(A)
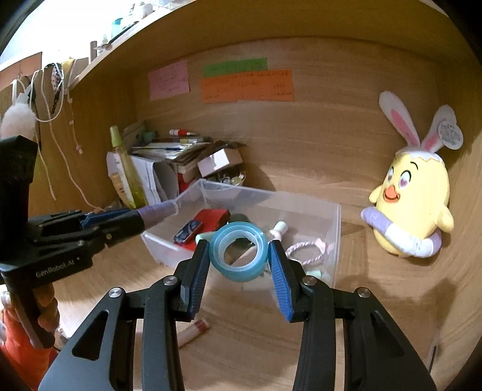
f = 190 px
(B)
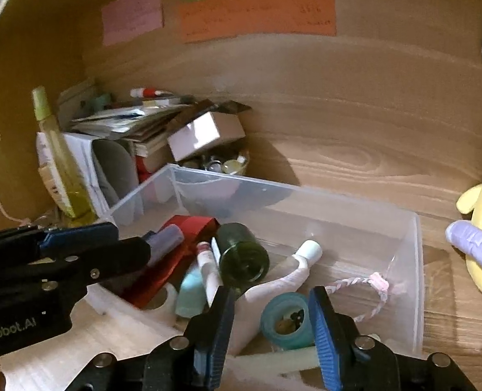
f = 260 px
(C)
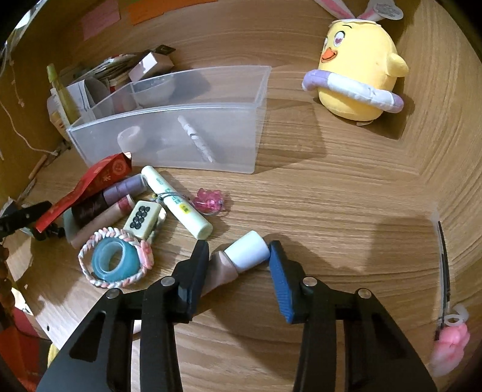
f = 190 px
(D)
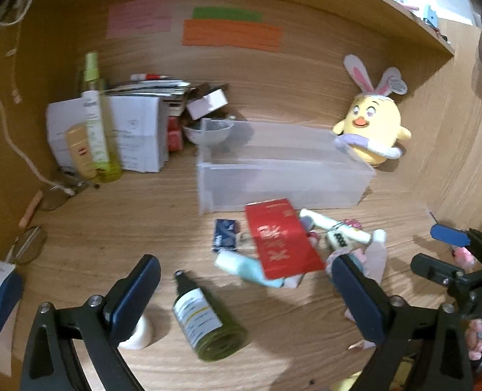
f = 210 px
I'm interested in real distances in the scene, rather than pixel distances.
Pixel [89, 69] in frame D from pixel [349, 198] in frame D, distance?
0.439 metres
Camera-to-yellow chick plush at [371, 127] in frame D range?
0.377 metres
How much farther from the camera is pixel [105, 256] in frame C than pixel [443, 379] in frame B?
0.073 metres
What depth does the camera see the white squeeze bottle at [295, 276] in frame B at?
0.207 metres
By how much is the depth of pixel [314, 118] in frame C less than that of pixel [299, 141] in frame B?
0.069 metres
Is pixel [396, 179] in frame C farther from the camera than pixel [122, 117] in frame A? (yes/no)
No
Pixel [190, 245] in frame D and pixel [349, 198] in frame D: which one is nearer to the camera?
Pixel [190, 245] in frame D
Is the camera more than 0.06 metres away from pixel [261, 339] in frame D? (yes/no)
Yes
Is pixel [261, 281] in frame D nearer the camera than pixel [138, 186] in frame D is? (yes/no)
Yes
